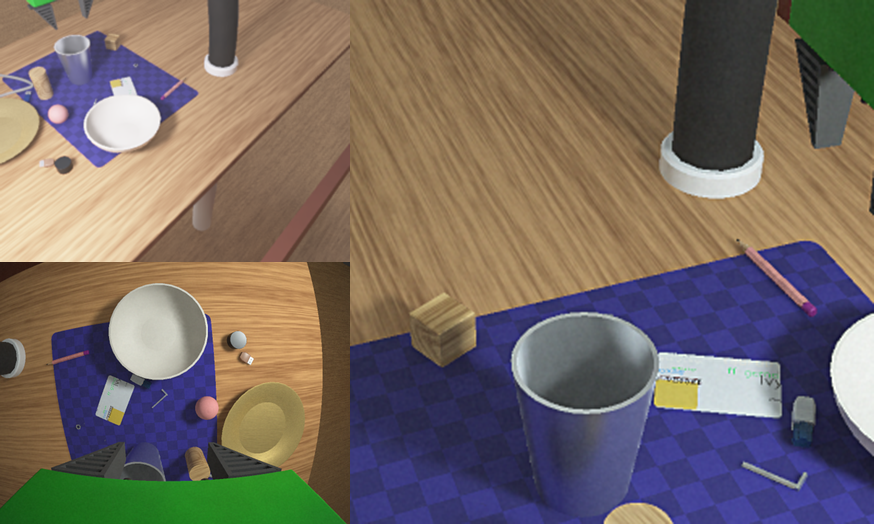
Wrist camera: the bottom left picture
- camera to the card at 114,399 distance pls
A) 24 centimetres
B) 36 centimetres
C) 16 centimetres
D) 11 centimetres
- B)
- Report the depth value at the plug at 140,381.
A) 17 centimetres
B) 34 centimetres
- B)
- Please identify which of the hex key at 161,398 and the cup at 146,457 is nearest the camera.
A) the cup
B) the hex key
- A)
